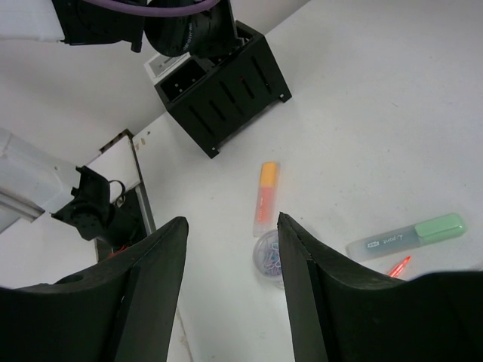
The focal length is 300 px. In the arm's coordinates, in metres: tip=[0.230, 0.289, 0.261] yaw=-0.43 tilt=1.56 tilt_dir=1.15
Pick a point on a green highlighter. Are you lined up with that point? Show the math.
Green highlighter: pixel (443, 228)
Spot straight below the gripper: (334, 326)
Offset right in the picture ≈ 0.131 m
Offset up in the picture ≈ 0.076 m
Picture right, in the arm's axes = (cos(yaw), sin(yaw)) = (cos(-0.43), sin(-0.43)) = (0.909, -0.417)
Picture up, in the arm's axes = (-sin(yaw), cos(yaw)) = (0.417, 0.909)
Move = offset right × picture right + offset up × picture up = 0.131 × (0.909, -0.417) + 0.076 × (0.417, 0.909) = (0.151, 0.014) m
Goal = tip + move = (0.230, 0.289) + (0.151, 0.014) = (0.381, 0.303) m
Distance to move = √(0.151² + 0.014²) = 0.152 m
Lined up (within 0.02 m)? 0.152 ≥ 0.02, so no
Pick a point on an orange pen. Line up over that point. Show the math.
Orange pen: pixel (267, 186)
Spot straight below the gripper: (334, 326)
Offset right in the picture ≈ -0.056 m
Offset up in the picture ≈ 0.193 m
Picture right, in the arm's axes = (cos(yaw), sin(yaw)) = (cos(-0.43), sin(-0.43)) = (0.909, -0.417)
Picture up, in the arm's axes = (-sin(yaw), cos(yaw)) = (0.417, 0.909)
Move = offset right × picture right + offset up × picture up = -0.056 × (0.909, -0.417) + 0.193 × (0.417, 0.909) = (0.030, 0.199) m
Goal = tip + move = (0.230, 0.289) + (0.030, 0.199) = (0.260, 0.488) m
Distance to move = √(0.030² + 0.199²) = 0.201 m
Already lined up (within 0.02 m)? 0.201 ≥ 0.02, so no
